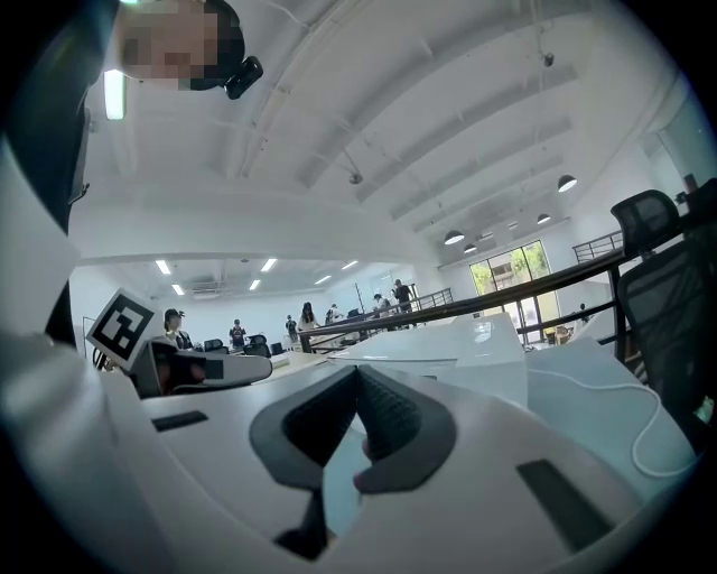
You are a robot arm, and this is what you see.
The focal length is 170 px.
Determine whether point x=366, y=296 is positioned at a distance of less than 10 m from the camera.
yes
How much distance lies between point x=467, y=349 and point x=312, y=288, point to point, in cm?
Roughly 526.5 cm.
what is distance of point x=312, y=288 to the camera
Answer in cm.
I'd say 523.8 cm.
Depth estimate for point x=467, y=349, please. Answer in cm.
Around 24.5 cm.
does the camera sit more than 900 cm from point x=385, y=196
no
